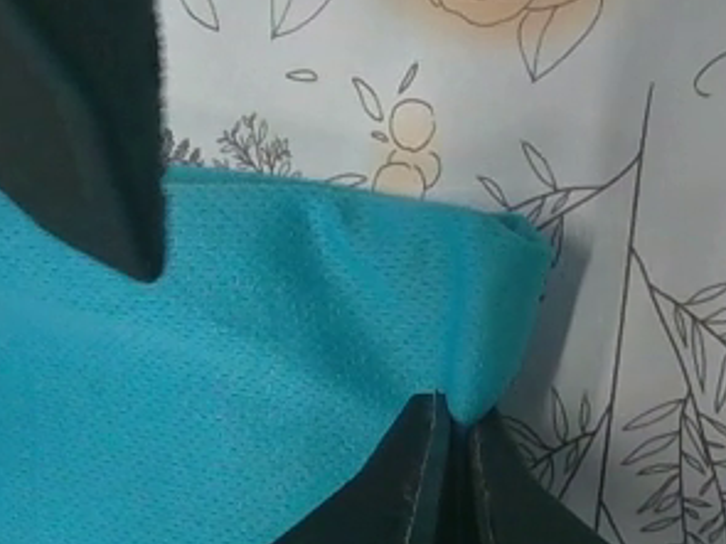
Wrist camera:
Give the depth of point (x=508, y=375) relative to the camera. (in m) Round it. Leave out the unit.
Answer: 0.14
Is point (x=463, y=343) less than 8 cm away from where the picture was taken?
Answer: No.
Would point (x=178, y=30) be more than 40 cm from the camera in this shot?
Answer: No.
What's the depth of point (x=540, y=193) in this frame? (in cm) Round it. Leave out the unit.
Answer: 15
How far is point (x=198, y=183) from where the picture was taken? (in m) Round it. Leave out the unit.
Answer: 0.16
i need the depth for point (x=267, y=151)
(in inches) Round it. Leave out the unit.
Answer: 7
